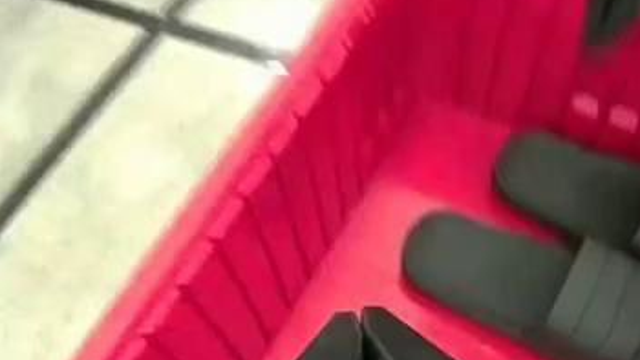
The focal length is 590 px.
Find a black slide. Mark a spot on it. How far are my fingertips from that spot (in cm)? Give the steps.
Where the fingertips would meet: at (364, 337), depth: about 11.0 cm
Black slide: at (587, 307), depth: about 42.6 cm
Ahead = object depth - fingertip depth = 42.6 - 11.0 = 31.6 cm
Right of the fingertips: about 19.1 cm
Down from the fingertips: about 3.4 cm
Straight-line distance = sqrt(ahead^2 + right^2 + down^2) = sqrt(31.6^2 + 19.1^2 + 3.4^2) = 37.1 cm
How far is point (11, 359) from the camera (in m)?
1.526
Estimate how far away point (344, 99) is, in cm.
42.6
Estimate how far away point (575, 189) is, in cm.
50.4
